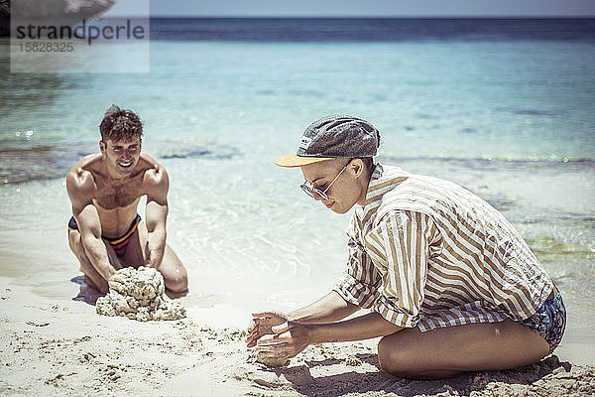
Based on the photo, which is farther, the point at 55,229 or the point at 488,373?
the point at 55,229

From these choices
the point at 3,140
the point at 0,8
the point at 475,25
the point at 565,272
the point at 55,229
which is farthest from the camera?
the point at 475,25

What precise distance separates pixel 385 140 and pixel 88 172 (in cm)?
624

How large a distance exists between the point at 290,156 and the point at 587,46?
27.4 metres

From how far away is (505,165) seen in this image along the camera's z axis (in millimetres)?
8062

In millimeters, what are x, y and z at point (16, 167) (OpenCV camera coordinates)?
(-3419, -380, 7613)

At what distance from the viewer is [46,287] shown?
411 centimetres

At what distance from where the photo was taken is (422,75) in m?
17.4

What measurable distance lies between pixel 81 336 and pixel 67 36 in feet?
122

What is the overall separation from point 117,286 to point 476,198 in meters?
2.09

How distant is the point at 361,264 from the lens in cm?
287

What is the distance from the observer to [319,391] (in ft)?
8.72

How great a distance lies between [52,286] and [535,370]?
302 cm

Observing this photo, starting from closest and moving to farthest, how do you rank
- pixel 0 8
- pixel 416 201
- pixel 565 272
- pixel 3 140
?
pixel 416 201
pixel 565 272
pixel 3 140
pixel 0 8

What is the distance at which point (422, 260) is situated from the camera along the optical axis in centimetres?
238

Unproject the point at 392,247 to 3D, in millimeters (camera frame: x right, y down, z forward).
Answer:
(358, 185, 2363)

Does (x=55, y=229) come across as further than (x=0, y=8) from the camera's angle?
No

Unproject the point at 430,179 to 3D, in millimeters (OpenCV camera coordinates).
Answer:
(556, -81, 2609)

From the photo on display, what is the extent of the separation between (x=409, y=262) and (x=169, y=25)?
2599 inches

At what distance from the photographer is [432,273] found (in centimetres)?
258

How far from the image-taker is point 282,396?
2580mm

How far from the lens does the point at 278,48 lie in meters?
29.5

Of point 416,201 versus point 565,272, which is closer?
point 416,201
